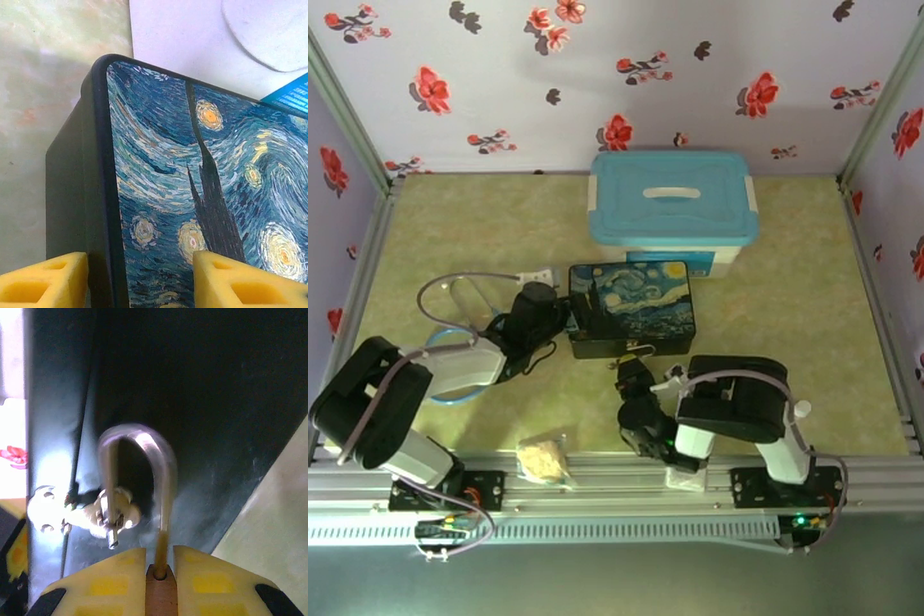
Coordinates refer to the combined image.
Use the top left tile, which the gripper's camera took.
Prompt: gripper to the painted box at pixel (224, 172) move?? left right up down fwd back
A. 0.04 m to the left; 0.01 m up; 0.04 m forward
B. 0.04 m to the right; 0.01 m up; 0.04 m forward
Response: B

